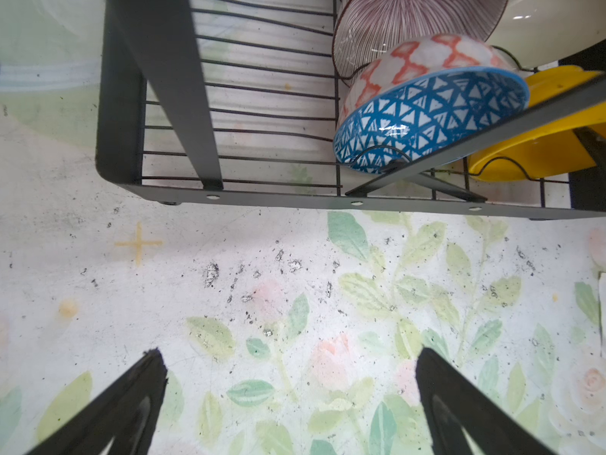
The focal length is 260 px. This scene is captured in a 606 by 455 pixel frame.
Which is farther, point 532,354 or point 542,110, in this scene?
point 532,354

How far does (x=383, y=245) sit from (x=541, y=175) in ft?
0.547

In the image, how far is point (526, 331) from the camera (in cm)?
27.8

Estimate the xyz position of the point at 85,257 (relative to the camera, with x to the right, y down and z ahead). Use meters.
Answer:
(-0.163, 0.021, 0.187)

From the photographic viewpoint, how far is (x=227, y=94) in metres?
0.217

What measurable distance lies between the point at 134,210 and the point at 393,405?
0.889ft

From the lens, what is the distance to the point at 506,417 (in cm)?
6.9

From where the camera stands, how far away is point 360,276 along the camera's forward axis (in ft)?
0.780

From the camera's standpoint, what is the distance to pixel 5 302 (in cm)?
17.4

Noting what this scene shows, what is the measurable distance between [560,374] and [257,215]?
1.150 ft

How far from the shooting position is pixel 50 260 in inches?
7.15

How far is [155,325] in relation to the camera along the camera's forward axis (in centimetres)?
19.6

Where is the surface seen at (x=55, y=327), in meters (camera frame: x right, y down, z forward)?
(-0.179, 0.067, 0.181)

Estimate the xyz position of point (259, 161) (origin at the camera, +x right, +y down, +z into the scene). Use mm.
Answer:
(-39, -54, 220)

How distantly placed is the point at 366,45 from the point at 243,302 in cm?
23.9

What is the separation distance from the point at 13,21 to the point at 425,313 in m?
0.410

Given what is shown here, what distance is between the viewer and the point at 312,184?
231mm

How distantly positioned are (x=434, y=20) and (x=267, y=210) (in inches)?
8.23

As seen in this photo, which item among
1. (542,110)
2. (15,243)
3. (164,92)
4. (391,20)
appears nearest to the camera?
(164,92)

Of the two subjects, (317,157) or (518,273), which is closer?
(317,157)

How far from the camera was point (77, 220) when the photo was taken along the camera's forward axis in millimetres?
187

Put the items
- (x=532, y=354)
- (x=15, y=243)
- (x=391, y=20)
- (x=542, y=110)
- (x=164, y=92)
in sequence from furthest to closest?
(x=532, y=354), (x=391, y=20), (x=15, y=243), (x=542, y=110), (x=164, y=92)

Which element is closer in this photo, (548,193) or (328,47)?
(328,47)
